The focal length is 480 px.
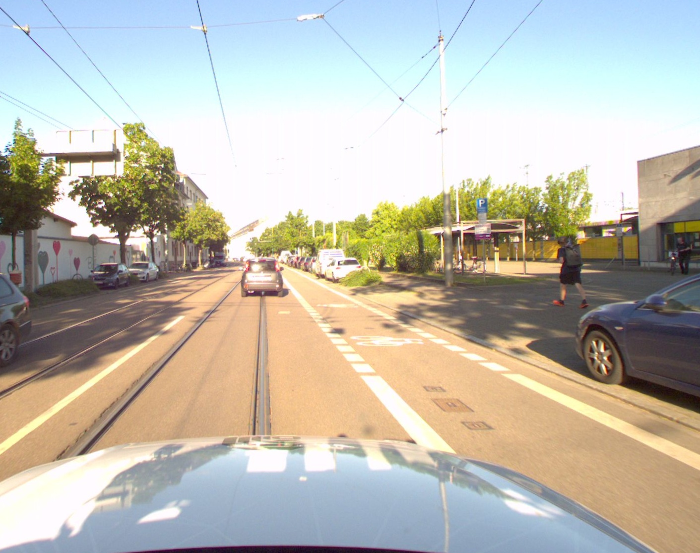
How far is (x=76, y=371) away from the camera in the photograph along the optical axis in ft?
19.8

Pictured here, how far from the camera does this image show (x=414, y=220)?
80.5 metres

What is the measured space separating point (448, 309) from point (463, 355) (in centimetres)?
602

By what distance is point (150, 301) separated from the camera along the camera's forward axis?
16.6m

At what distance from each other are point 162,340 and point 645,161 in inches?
1346

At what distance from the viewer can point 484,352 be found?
825cm

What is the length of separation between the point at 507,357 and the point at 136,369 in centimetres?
548

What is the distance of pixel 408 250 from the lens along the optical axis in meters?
28.1

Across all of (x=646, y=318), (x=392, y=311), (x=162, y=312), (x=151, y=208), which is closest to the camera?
(x=646, y=318)

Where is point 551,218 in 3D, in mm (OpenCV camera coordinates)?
(17027, -5166, 46691)

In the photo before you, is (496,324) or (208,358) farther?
(496,324)

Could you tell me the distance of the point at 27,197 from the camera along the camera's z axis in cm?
1569

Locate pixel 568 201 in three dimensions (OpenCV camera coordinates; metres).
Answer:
(17.79, -6.41, 45.17)

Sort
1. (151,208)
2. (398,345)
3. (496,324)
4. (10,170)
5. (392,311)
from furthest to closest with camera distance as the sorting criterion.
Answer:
1. (151,208)
2. (10,170)
3. (392,311)
4. (496,324)
5. (398,345)

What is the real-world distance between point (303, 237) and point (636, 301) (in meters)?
60.0

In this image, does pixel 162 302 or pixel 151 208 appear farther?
pixel 151 208

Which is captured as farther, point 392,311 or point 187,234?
point 187,234

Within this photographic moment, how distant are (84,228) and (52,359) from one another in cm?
5239

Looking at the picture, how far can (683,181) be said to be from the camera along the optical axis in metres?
31.4

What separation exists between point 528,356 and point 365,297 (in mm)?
11345

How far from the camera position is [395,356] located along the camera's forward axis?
7.77 metres

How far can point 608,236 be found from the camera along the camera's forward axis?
148ft

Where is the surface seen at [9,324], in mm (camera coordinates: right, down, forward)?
(-5030, 724, 6302)
